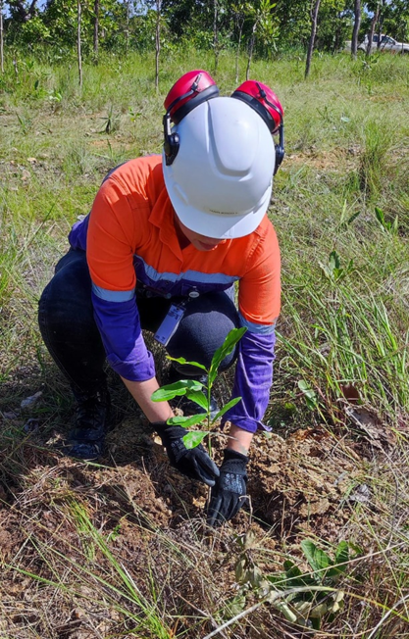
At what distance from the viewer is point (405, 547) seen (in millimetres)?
1129

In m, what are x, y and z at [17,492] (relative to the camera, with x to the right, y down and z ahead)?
(-0.53, 0.49, 1.54)

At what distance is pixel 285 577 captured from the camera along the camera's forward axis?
112cm

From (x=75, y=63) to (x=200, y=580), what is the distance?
310 inches

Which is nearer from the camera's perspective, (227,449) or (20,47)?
(227,449)

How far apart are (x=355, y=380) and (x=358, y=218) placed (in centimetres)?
129

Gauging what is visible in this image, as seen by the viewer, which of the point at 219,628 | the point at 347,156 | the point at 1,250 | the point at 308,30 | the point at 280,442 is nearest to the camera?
the point at 219,628

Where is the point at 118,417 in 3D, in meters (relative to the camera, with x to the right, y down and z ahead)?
(-0.30, 0.34, 1.90)

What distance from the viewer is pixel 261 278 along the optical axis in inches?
59.1

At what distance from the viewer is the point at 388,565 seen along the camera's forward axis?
1043mm

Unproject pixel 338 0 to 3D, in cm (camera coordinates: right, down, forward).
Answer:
(364, -865, 1484)

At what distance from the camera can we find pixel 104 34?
48.2 feet

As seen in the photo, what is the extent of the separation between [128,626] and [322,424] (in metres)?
0.77

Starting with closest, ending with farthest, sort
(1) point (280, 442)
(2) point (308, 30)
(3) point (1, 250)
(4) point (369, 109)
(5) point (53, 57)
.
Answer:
(1) point (280, 442)
(3) point (1, 250)
(4) point (369, 109)
(5) point (53, 57)
(2) point (308, 30)

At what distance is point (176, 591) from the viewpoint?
118cm

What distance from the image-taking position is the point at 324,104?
5.49 metres

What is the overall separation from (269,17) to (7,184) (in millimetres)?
4644

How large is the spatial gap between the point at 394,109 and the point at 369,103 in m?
0.66

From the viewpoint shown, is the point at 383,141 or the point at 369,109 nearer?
the point at 383,141

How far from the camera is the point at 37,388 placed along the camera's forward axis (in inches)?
75.9

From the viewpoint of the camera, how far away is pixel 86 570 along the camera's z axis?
1.21m

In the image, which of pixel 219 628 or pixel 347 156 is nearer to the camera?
pixel 219 628

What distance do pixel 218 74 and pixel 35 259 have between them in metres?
5.89
